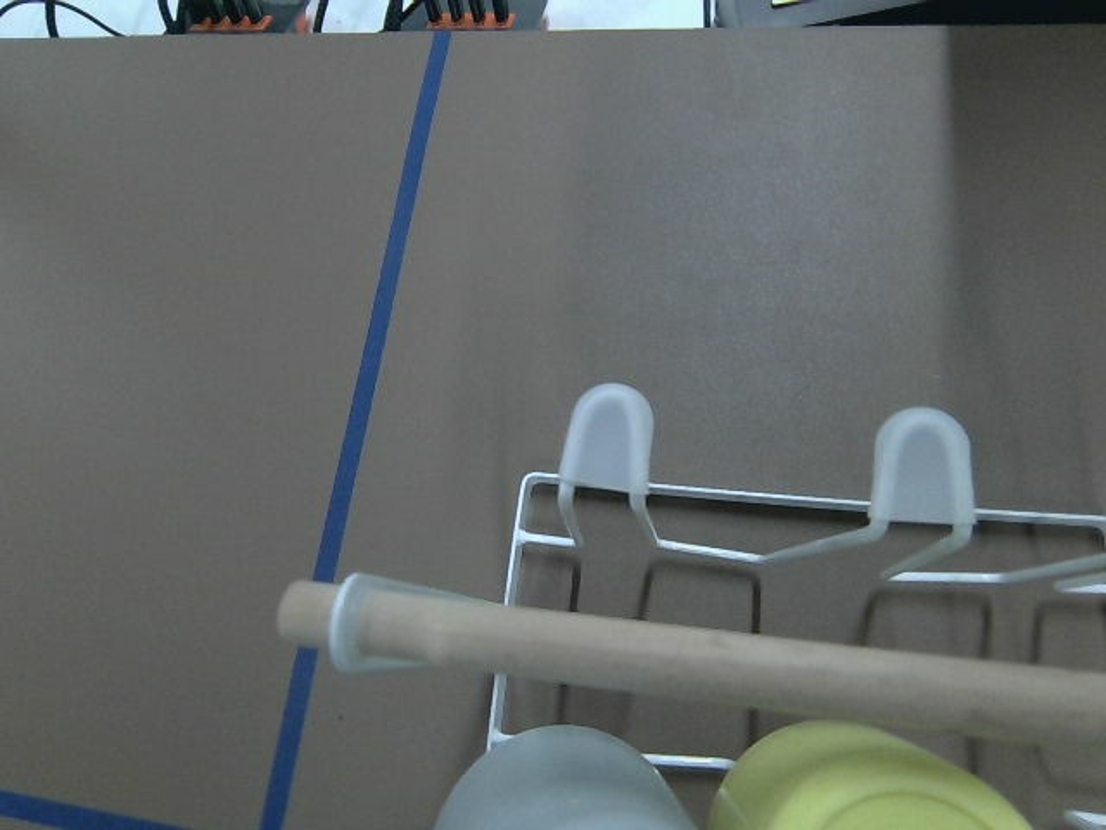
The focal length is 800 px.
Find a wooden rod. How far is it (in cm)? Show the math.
Pixel: (985, 699)
Opposite edges: (729, 703), (737, 634)
Apparent size = sqrt((737 - 729)^2 + (703 - 634)^2) = 69 px
Actual size ≈ 1.3 cm
Depth = focal length * actual size / apparent size = 800 * 1.3 / 69 = 15.1 cm
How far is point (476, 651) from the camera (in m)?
0.16
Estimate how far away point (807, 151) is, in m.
0.37
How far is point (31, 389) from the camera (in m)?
0.40
